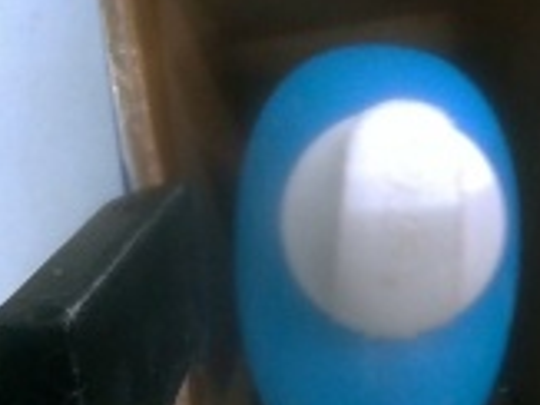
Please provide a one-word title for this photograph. Close-up
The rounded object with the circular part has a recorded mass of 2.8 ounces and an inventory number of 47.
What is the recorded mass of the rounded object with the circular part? 2.8 ounces
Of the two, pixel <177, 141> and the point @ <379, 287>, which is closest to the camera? The point @ <379, 287>.
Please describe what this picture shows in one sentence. The picture is a blurred close-up of a rounded blue object bearing a pale, ridged circular part, with a dark block-like shape at the left and a brown edge behind it.
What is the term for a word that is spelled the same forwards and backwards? Such a word is called a palindrome.
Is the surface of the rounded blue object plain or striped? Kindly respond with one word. Plain
